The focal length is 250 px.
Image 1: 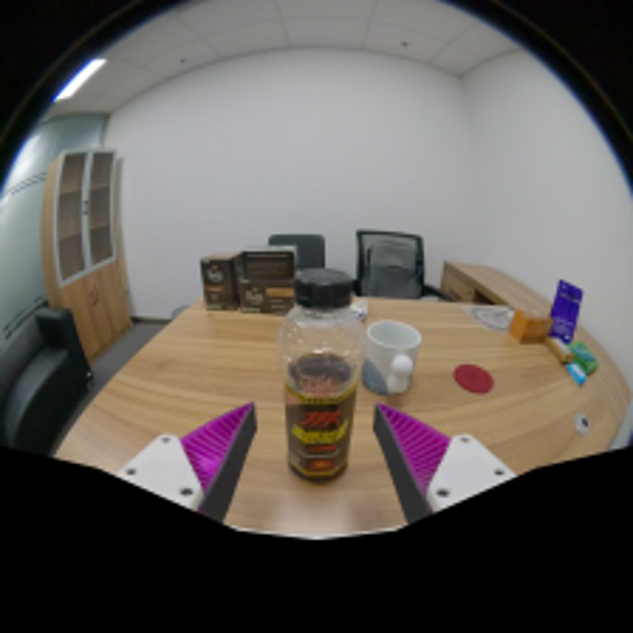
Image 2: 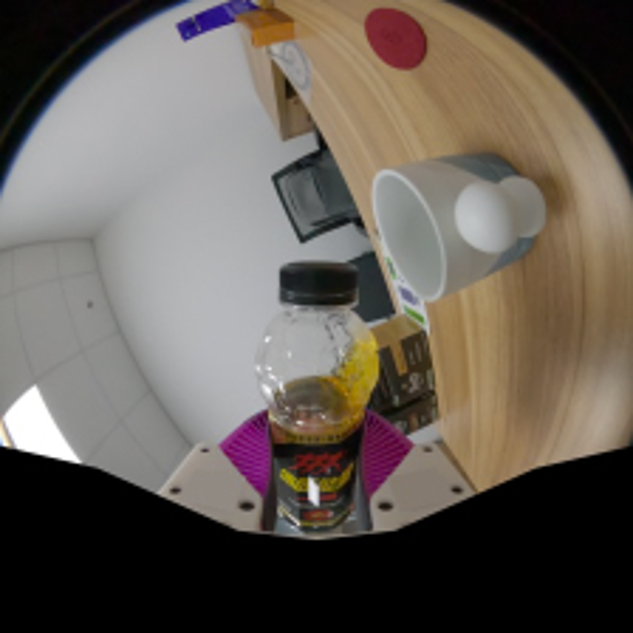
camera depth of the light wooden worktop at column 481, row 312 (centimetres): 22.1
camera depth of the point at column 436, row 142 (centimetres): 16.2
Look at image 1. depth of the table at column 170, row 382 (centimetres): 37.1
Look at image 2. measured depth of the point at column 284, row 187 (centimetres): 119.6
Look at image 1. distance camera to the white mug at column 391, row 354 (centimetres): 34.0
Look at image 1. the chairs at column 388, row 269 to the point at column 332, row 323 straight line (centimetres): 122.2
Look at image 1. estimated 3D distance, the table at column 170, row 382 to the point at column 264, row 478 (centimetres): 25.2
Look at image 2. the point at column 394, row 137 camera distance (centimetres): 22.1
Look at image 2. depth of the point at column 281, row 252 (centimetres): 159.6
